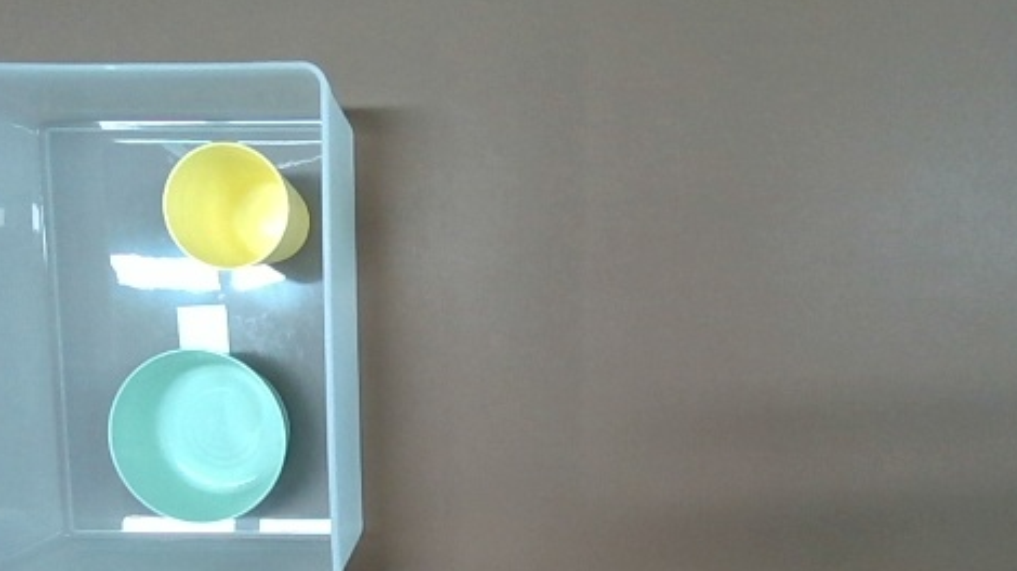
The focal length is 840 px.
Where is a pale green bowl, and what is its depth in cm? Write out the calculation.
Location: (200, 425)
Edges: (197, 351), (197, 520)
Span in the image = 520 - 351 = 169 px
Actual span: about 11.9 cm
Depth = focal length * actual span / span in the image = 840 * 11.9 / 169 = 59.1 cm
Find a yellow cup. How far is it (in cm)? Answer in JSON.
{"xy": [234, 213], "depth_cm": 57.1}
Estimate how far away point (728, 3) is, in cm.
57.9
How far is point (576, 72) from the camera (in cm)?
58.3
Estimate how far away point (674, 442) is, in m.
0.611
